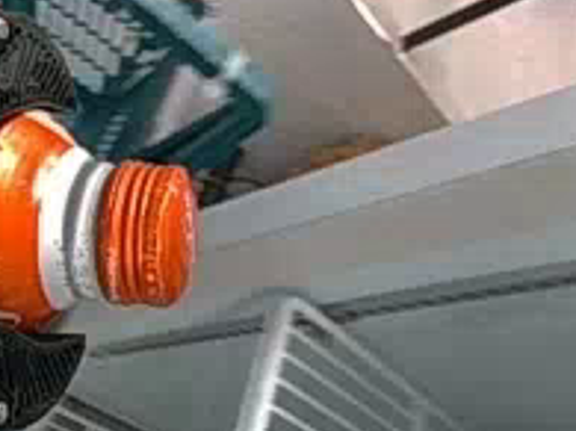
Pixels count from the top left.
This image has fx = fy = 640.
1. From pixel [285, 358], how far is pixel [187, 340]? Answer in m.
0.126 meters
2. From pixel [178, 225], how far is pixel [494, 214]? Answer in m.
0.188 meters
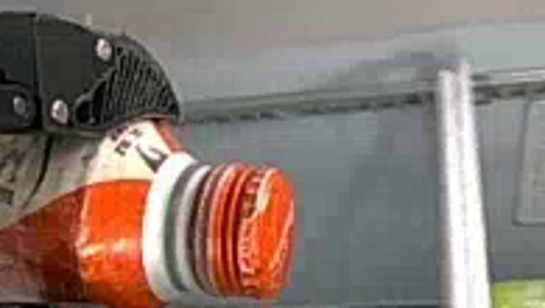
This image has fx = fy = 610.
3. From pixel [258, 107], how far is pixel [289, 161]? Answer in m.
0.054 meters
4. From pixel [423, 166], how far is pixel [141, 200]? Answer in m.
0.253 meters
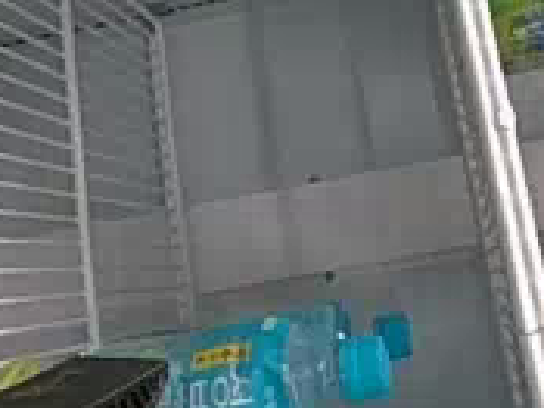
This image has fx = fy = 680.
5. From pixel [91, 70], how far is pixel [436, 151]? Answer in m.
0.320 meters
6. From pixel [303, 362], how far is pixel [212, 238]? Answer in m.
0.330 meters
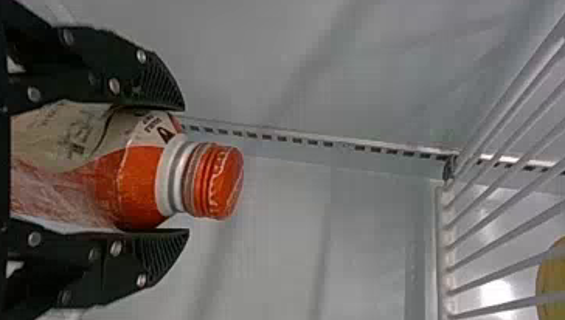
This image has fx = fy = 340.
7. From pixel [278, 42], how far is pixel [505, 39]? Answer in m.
0.130 meters
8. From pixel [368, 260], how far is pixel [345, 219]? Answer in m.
0.040 meters
